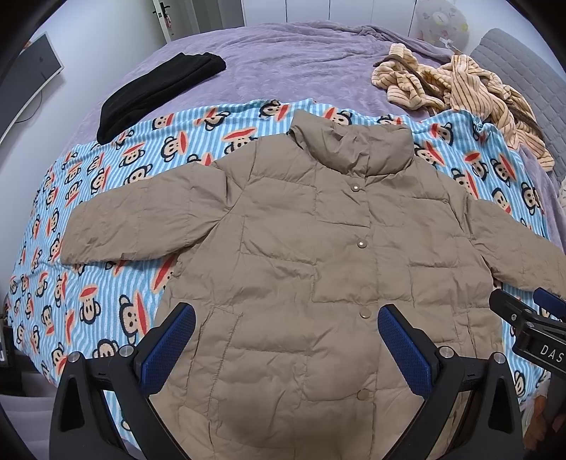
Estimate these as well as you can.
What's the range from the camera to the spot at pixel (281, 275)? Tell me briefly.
From where the picture was taken, the spot at pixel (281, 275) is about 273 mm away.
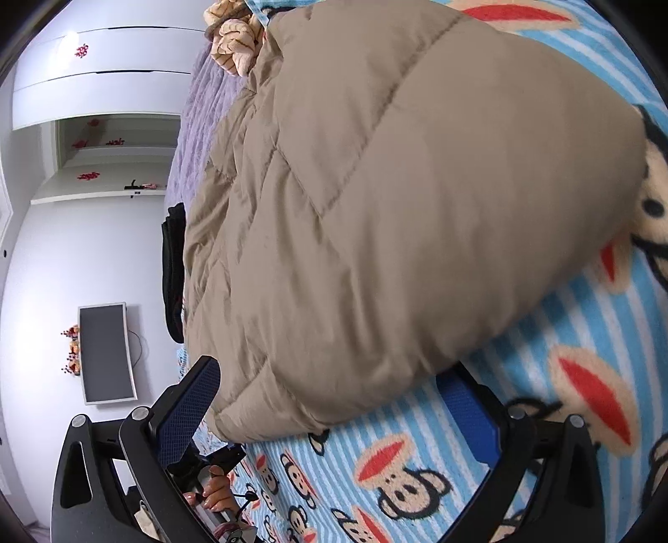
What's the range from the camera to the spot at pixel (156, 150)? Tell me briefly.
From where the picture was taken, the spot at pixel (156, 150) is about 2521 mm away.
